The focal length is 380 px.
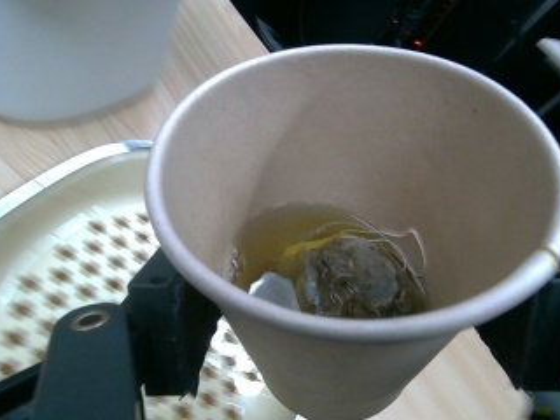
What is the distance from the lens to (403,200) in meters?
0.12

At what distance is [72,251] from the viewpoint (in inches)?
6.91

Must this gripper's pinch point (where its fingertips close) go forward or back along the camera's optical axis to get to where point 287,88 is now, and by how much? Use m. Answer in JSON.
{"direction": "back", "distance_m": 0.017}

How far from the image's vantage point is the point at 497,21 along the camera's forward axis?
142.9 cm

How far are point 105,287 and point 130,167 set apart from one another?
5.9cm

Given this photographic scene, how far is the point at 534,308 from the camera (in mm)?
67

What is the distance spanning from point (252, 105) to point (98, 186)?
122 mm

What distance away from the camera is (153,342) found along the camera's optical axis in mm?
73

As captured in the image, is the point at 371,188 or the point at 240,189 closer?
the point at 240,189

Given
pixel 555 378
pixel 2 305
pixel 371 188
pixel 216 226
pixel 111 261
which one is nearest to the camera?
pixel 555 378

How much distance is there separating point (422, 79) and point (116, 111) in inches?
13.63

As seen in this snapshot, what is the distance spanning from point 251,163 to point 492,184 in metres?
0.06

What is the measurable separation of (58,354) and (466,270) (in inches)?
3.37

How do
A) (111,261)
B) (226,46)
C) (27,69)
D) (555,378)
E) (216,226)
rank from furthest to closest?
(226,46) → (27,69) → (111,261) → (216,226) → (555,378)

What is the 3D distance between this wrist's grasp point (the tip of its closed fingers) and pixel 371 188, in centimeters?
2.5

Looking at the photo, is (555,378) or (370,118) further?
(370,118)

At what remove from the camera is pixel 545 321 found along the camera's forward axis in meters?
0.07

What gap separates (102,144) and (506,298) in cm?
35.6

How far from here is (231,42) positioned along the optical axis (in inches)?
20.75

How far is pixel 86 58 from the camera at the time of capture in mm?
307

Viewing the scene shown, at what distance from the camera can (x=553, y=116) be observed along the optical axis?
155.8cm

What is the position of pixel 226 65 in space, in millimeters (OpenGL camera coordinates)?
(-67, 185, -491)

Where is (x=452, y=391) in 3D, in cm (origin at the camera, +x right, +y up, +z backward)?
(16.1, -16.9, -34.2)

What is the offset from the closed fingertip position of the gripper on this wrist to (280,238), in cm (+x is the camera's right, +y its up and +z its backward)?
(-1.6, -0.4, -2.9)

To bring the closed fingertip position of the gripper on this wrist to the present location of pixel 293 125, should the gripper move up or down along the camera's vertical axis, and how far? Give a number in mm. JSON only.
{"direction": "up", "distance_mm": 30}

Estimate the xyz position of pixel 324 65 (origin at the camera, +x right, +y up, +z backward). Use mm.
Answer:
(11, 35, -92)

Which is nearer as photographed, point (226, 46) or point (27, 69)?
point (27, 69)
